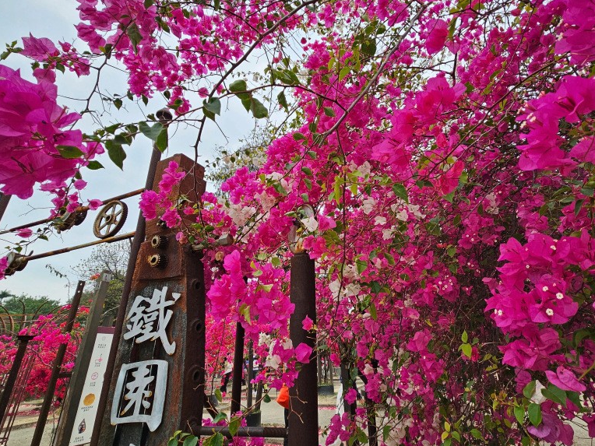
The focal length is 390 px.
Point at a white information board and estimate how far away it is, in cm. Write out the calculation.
Position in the image: (91, 388)
Endpoints: (75, 445), (107, 327)
Span in the image = √((107 - 75)² + (445 - 327)²) = 122 px
True span ≈ 90.5 cm
Depth = focal length × true span / span in the image = 390 × 90.5 / 122 = 289.3 cm
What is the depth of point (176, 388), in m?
1.711
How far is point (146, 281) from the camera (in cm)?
196.3
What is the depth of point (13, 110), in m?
0.862
